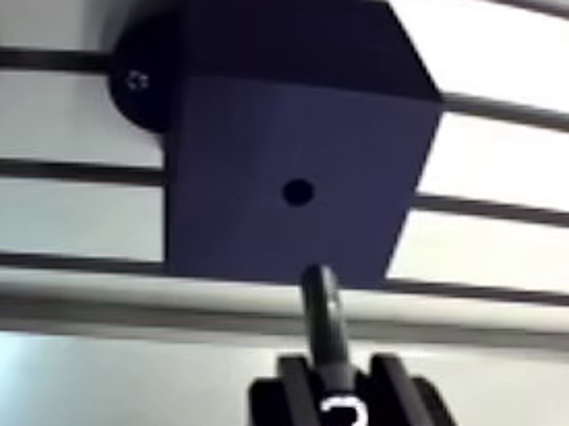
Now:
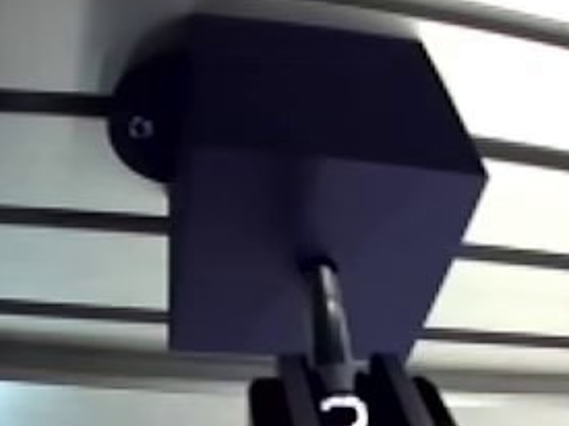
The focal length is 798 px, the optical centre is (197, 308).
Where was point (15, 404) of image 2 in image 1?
[19, 357]
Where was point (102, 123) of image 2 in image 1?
[103, 78]
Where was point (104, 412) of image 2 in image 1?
[101, 365]
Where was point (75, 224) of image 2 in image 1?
[76, 177]
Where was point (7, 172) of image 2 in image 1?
[16, 126]
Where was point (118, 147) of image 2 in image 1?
[118, 100]
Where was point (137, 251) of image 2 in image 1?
[134, 203]
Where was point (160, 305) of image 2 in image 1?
[156, 256]
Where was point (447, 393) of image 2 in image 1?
[427, 345]
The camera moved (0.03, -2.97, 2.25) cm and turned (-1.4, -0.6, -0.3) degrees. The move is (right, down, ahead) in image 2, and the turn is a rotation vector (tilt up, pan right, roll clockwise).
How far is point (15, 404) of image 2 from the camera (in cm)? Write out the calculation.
In image 1: (19, 357)
Lens distortion: small
Corrected for the turn = (19, 357) rotated by (1.4, 0.6, 0.3) degrees = (28, 336)
Parallax in y = 336 - 404 = -68 px
Pixels from centre = 336 - 308 = 28 px
Depth = (focal length * move down - pixels from centre * move ahead) / parallax = (798 * (-2.97) - 28 * 2.25) / (-68) = (-2370.06 - 63) / (-68) = -2433.06 / (-68) = 35.8 cm
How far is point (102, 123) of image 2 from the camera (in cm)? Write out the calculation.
In image 1: (103, 78)
Lens distortion: too large to triangulate
Depth by eye ≈ 25.8 cm
